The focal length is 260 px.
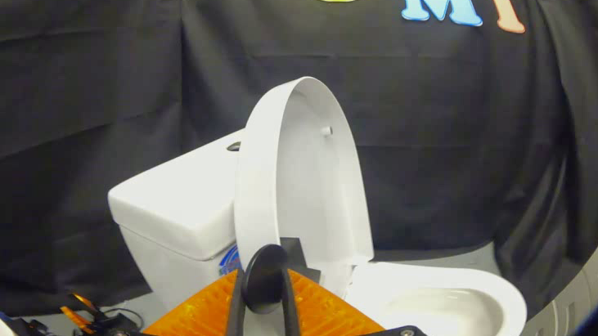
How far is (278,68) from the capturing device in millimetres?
959

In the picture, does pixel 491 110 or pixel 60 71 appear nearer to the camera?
pixel 60 71

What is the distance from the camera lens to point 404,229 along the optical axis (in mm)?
1156

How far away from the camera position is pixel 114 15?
56.6cm

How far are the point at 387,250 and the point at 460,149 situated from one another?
661 millimetres

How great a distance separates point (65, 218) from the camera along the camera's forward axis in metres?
0.55

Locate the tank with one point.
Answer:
(175,204)

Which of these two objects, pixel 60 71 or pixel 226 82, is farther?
pixel 226 82

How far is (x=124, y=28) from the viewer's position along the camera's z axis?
633 mm

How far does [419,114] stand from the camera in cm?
96.6

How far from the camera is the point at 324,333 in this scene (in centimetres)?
8.5

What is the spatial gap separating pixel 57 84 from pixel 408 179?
4.403ft

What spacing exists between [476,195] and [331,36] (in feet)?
3.44

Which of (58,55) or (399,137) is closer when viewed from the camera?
(58,55)

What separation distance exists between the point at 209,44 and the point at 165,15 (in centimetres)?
24.6

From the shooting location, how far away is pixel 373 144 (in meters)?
1.04

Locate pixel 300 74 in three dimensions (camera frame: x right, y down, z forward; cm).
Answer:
(1.3, -41.5, 96.1)

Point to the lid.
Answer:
(302, 175)

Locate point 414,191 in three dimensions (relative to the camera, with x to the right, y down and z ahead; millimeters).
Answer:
(515, 120, 1082)
